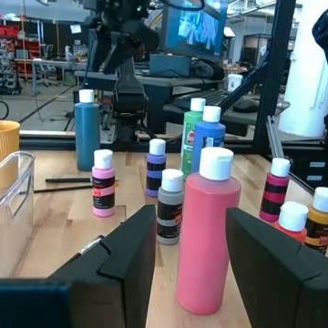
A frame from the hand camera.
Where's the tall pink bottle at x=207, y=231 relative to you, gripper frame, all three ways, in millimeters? 28 mm right, then 91 mm down, then 134 mm forward
